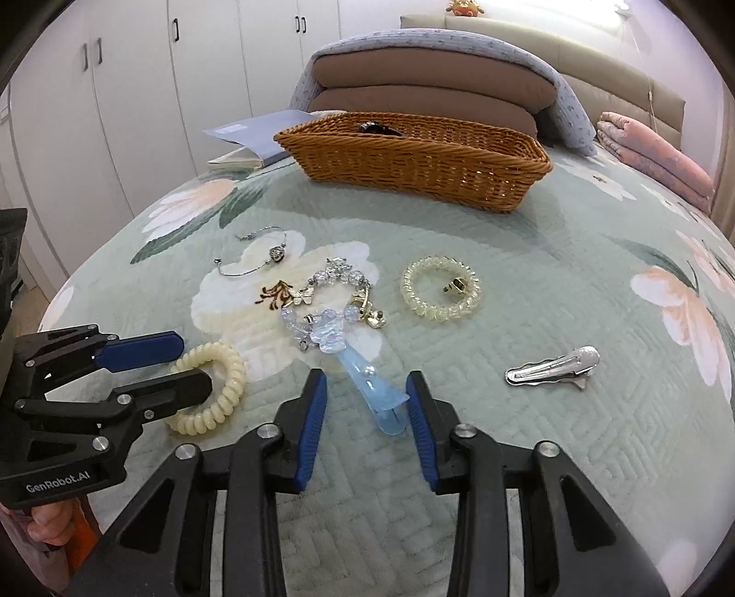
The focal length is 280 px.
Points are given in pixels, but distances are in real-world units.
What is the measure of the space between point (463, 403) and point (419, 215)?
165mm

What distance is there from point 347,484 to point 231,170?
464 millimetres

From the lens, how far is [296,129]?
27.8 centimetres

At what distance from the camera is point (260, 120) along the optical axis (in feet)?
1.454

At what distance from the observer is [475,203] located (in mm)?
235

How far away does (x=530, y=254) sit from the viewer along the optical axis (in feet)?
0.621

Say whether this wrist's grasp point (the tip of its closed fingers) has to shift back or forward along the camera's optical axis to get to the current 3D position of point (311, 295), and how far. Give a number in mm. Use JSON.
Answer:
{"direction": "forward", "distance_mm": 38}

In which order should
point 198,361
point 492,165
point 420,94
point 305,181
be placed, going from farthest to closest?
point 420,94
point 305,181
point 492,165
point 198,361

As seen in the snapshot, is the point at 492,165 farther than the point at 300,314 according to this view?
Yes

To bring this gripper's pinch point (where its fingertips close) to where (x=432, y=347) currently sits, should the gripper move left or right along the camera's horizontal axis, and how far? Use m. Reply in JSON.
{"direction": "right", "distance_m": 0.032}

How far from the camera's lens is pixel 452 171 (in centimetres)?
21.5

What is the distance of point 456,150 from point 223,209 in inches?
9.56

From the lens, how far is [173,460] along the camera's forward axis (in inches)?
2.22

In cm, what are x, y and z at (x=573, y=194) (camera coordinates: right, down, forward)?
(28.5, -15.3, 28.9)

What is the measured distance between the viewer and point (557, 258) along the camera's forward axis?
186mm

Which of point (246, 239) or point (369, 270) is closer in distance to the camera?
point (369, 270)

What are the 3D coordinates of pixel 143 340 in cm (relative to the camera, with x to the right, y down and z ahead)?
(-12.8, 2.0, 12.4)

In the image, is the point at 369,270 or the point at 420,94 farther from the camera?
the point at 420,94

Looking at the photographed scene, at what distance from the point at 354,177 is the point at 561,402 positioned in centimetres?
26.6

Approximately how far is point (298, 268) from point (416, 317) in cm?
8.6

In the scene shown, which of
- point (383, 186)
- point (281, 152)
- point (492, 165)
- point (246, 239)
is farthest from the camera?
point (281, 152)

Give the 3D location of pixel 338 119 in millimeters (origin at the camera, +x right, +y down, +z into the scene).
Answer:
(-40, -269, 342)

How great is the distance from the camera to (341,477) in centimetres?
9.6

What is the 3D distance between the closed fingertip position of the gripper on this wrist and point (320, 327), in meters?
0.038

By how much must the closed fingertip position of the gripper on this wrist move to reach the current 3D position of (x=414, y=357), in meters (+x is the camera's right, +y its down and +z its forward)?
(0.022, -0.012, 0.006)

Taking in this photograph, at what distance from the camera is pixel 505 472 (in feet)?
0.204

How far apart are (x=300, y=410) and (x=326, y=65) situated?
0.798 metres
